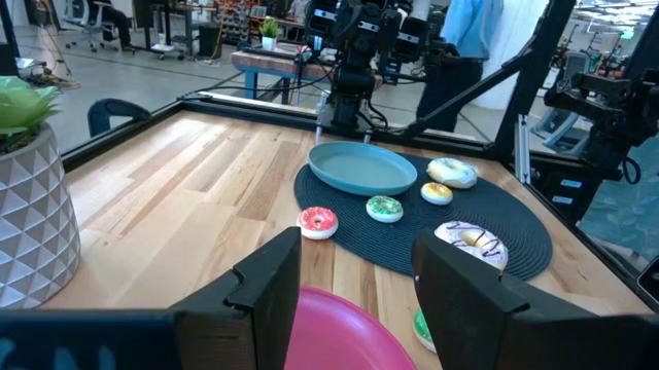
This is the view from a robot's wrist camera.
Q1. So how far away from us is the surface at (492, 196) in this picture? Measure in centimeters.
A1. 57.5 cm

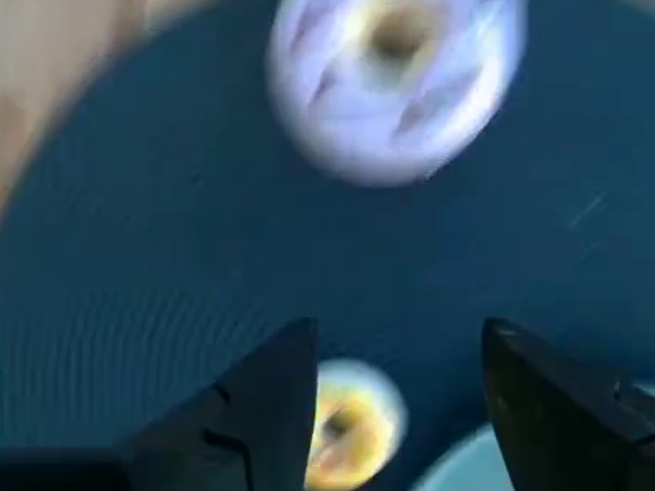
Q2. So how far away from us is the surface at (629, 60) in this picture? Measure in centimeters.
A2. 19.4 cm

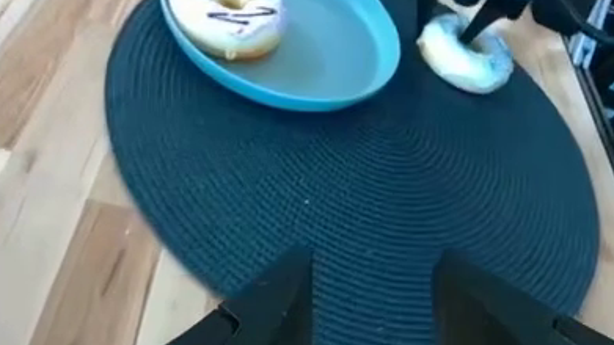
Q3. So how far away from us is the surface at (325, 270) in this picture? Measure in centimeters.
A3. 29.6 cm

